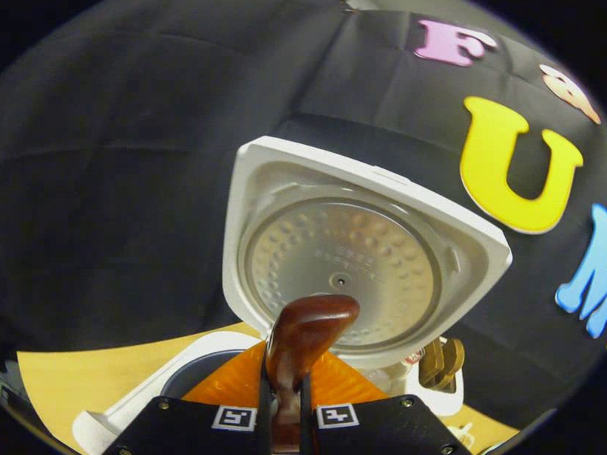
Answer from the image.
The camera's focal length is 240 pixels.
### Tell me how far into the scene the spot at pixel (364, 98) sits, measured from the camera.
56.6 centimeters.

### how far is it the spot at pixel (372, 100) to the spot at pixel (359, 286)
61.4 centimeters.

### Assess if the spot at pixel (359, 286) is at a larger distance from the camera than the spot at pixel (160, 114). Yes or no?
No.

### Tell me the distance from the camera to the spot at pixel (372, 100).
55.9 centimeters.

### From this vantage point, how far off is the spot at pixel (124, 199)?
64.0 centimeters.

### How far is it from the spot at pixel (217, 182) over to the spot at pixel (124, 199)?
34.8 centimeters.

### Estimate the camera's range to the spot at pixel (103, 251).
63.8 centimeters.

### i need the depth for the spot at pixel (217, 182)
70.6 centimeters.

